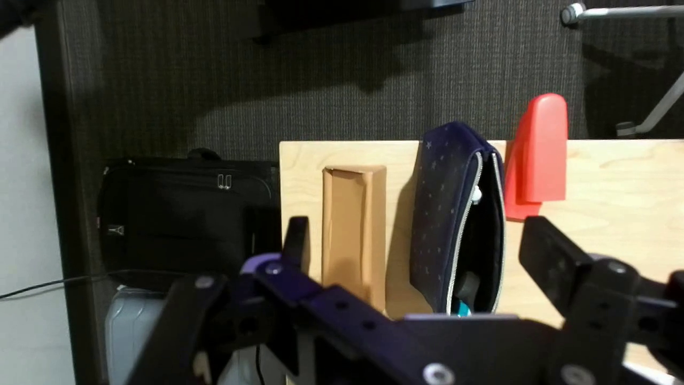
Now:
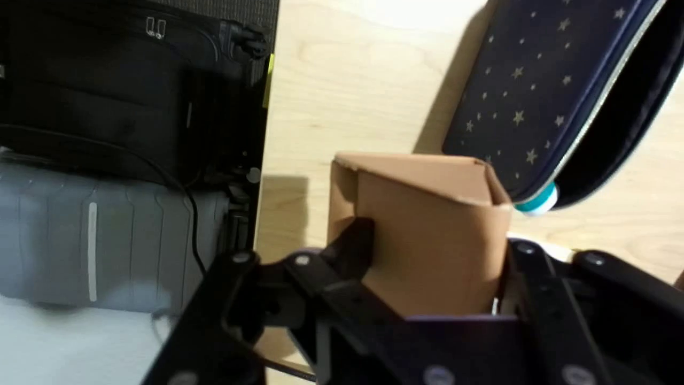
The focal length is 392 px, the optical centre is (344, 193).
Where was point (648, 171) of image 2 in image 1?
hidden
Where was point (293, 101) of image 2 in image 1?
hidden
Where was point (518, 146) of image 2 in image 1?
[425, 286]
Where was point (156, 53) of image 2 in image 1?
[225, 200]
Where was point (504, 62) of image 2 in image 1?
[416, 226]
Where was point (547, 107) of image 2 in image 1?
[429, 264]
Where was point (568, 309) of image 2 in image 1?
on the gripper
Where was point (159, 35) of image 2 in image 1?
[227, 187]
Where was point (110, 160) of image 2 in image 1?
hidden
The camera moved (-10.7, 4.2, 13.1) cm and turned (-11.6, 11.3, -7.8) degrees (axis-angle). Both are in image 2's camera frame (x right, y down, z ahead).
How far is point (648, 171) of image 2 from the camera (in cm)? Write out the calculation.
In image 1: hidden, so can't triangulate
Estimated depth ≈ 36.9 cm
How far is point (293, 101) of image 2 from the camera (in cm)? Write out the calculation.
In image 1: hidden, so can't triangulate
Estimated depth ≈ 29.8 cm
